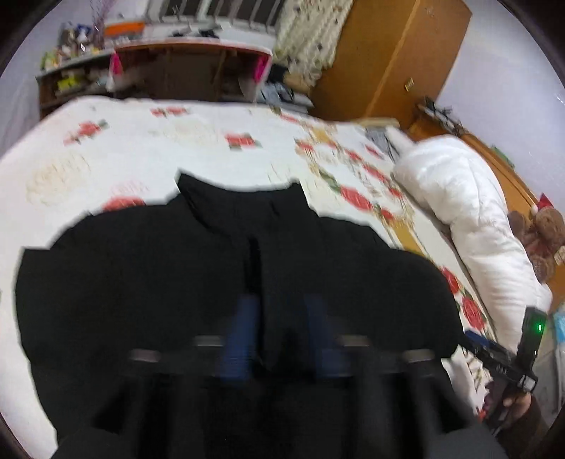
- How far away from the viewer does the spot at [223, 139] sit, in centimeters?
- approx. 54.6 cm
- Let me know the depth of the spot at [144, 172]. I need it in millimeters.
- approx. 354 mm
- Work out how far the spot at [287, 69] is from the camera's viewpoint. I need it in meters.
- approx. 1.270 m
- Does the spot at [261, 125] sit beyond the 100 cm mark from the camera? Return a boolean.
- false
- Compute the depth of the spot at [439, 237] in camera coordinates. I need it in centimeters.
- approx. 59.3 cm
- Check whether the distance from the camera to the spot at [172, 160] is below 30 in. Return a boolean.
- true
